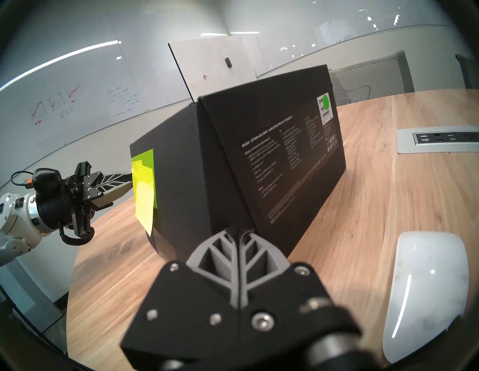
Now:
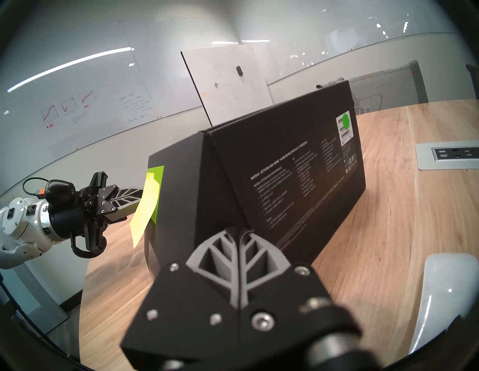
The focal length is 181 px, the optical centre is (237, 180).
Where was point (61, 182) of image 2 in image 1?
[48, 170]
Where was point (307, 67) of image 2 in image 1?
[297, 59]
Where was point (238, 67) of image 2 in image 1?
[227, 58]
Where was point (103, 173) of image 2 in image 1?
[86, 163]
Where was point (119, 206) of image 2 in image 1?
[105, 191]
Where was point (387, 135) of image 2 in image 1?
[370, 123]
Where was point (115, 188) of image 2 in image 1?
[100, 174]
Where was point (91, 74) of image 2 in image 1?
[78, 69]
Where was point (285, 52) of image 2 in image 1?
[274, 44]
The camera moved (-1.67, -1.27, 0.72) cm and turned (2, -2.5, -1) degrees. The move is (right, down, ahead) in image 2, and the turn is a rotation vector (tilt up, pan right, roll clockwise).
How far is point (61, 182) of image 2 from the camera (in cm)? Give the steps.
Match in image 1: (48, 170)
Lens distortion: too large to triangulate
Estimated depth ≈ 22.1 cm
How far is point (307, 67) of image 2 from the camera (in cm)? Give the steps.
Match in image 1: (297, 59)
Lens distortion: too large to triangulate
Estimated depth ≈ 231.1 cm
